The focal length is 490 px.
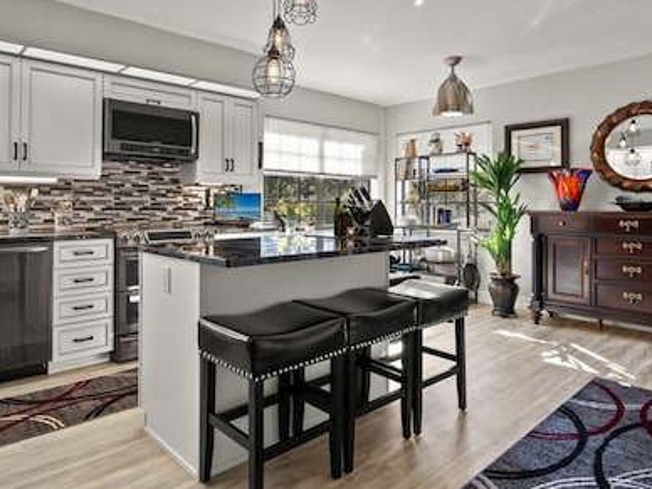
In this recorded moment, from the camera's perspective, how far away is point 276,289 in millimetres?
2328

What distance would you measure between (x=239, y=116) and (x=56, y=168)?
1711mm

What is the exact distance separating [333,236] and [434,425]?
116 cm

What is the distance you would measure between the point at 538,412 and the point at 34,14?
4.14m

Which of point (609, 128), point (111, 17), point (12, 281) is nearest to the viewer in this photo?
point (12, 281)

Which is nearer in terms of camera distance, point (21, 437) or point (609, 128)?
point (21, 437)

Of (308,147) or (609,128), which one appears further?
(308,147)

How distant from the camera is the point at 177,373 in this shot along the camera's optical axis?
223 cm

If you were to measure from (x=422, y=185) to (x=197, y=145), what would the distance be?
3162 millimetres

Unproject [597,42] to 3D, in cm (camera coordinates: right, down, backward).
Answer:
(234, -175, -410)

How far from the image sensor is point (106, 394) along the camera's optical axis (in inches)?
119

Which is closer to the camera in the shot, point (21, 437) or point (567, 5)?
point (21, 437)

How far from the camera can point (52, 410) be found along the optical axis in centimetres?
275

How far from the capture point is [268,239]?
2869mm

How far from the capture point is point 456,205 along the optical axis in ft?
19.9

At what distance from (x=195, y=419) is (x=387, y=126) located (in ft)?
17.5

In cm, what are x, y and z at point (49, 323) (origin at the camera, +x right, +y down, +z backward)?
(-185, 52, -327)

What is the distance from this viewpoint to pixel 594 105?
4746 mm

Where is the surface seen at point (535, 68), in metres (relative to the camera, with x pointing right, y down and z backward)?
(2.13, -1.81, -4.86)

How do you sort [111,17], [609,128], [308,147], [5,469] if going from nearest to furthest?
[5,469] < [111,17] < [609,128] < [308,147]

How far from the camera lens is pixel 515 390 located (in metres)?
3.10

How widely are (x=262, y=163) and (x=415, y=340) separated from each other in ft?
10.2

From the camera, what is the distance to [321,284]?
2544 mm
